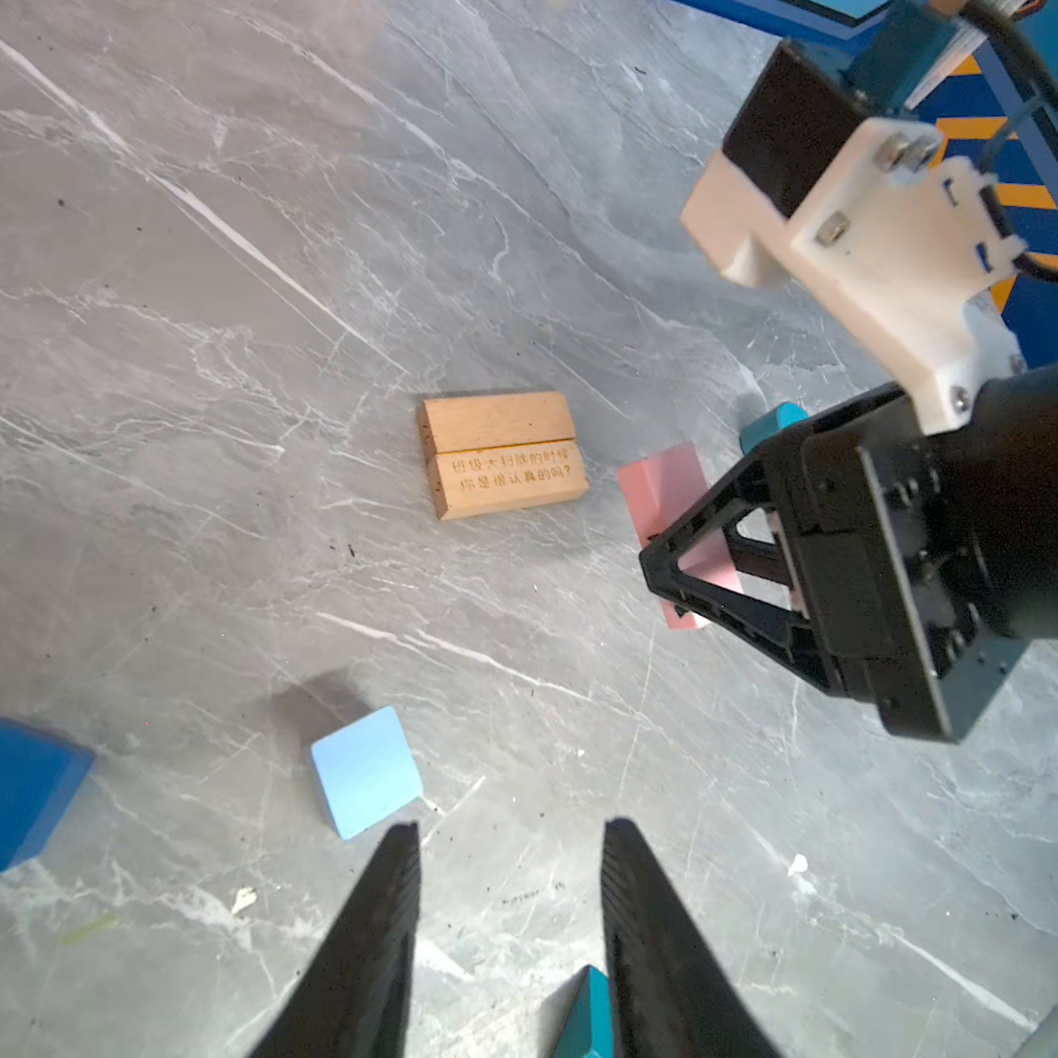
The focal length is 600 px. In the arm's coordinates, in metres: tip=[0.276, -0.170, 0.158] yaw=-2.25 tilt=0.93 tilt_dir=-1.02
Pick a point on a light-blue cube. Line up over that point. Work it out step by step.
Light-blue cube: pixel (366, 767)
Where the gripper would land: (360, 821)
Offset right in the picture ≈ 0.001 m
Offset up in the picture ≈ 0.015 m
Picture right, in the arm's axes = (cos(yaw), sin(yaw)) = (cos(-2.25), sin(-2.25)) = (-0.628, -0.778)
Picture up, in the arm's axes = (-sin(yaw), cos(yaw)) = (0.778, -0.628)
Move = offset right × picture right + offset up × picture up = 0.001 × (-0.628, -0.778) + 0.015 × (0.778, -0.628) = (0.011, -0.010) m
Goal = tip + move = (0.276, -0.170) + (0.011, -0.010) = (0.287, -0.180) m
Length of the move = √(0.011² + (-0.010)²) = 0.015 m
Already lined up (within 0.02 m)? 0.015 < 0.02, so yes
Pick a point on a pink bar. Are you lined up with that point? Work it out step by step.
Pink bar: pixel (662, 482)
Where the gripper would land: (360, 821)
Offset right in the picture ≈ 0.090 m
Offset up in the picture ≈ 0.105 m
Picture right, in the arm's axes = (cos(yaw), sin(yaw)) = (cos(-2.25), sin(-2.25)) = (-0.628, -0.778)
Picture up, in the arm's axes = (-sin(yaw), cos(yaw)) = (0.778, -0.628)
Move = offset right × picture right + offset up × picture up = 0.090 × (-0.628, -0.778) + 0.105 × (0.778, -0.628) = (0.025, -0.136) m
Goal = tip + move = (0.276, -0.170) + (0.025, -0.136) = (0.301, -0.306) m
Length of the move = √(0.025² + (-0.136)²) = 0.138 m
Lined up (within 0.02 m)? 0.138 ≥ 0.02, so no
